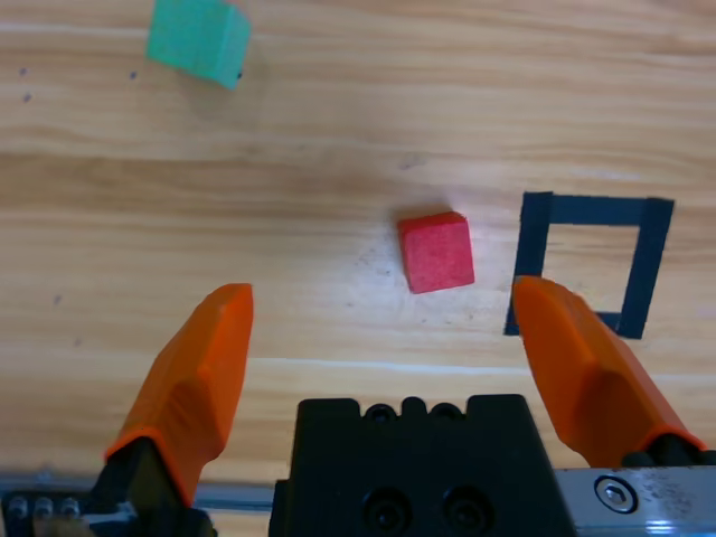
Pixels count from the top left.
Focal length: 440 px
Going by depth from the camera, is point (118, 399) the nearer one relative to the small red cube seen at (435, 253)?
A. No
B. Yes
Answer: A
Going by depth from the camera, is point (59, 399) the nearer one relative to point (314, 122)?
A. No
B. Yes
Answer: A
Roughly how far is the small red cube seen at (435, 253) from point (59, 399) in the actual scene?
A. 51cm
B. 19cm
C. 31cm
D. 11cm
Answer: C
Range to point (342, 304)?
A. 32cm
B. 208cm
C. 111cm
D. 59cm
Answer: A
